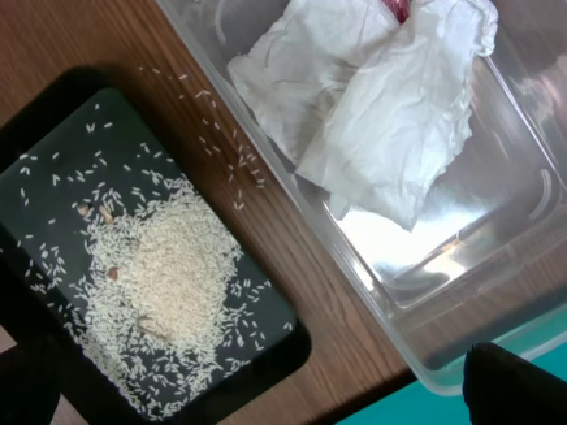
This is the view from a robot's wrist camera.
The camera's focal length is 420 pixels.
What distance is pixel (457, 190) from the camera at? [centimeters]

Roughly 33.4 centimetres

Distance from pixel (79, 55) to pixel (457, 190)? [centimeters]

Roughly 31.1 centimetres

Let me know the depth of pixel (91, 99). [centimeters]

Roughly 32.0 centimetres

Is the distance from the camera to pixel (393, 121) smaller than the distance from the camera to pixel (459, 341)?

Yes

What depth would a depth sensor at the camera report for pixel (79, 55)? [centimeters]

Roughly 31.8 centimetres

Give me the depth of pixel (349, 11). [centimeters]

Roughly 28.9 centimetres

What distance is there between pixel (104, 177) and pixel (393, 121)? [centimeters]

Roughly 22.2 centimetres

